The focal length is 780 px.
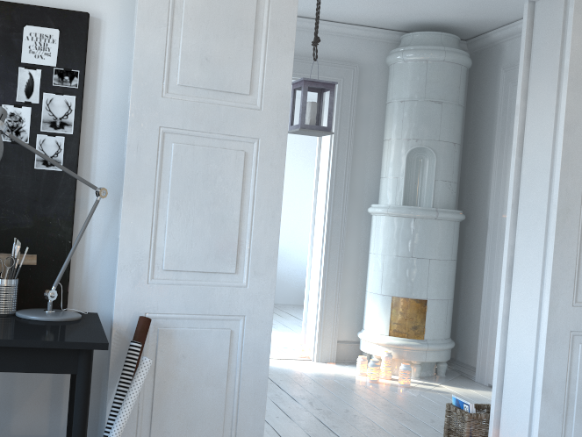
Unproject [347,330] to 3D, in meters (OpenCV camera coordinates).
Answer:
(0.47, 0.95, 6.63)

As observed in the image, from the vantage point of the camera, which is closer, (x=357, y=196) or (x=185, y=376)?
(x=185, y=376)

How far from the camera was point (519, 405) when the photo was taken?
3728mm

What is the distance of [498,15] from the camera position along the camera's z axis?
594cm

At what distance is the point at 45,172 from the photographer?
2929 mm

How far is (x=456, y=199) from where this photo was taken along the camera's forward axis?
6.90 metres

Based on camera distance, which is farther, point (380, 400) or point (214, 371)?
point (380, 400)

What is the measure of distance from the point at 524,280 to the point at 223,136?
65.2 inches

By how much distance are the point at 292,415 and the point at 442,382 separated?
6.10 feet

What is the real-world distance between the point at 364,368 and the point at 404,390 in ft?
1.58

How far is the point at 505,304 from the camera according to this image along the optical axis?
12.8 ft

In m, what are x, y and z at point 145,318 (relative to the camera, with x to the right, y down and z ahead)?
(-0.55, 0.38, 2.89)

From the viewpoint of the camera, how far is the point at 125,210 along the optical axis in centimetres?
291

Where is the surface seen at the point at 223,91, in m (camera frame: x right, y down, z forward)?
(-0.27, -0.50, 3.07)

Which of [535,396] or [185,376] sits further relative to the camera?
[535,396]

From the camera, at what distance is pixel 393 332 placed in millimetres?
6158

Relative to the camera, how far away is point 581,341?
362cm

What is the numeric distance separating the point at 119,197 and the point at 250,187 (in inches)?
20.7

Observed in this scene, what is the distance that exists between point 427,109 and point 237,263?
3474mm

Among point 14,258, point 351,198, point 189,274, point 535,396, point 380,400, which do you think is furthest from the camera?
point 351,198

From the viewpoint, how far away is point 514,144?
3915 mm

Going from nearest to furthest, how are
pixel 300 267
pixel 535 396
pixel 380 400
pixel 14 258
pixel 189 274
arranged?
pixel 14 258 < pixel 189 274 < pixel 535 396 < pixel 380 400 < pixel 300 267

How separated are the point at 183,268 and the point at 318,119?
6.53ft
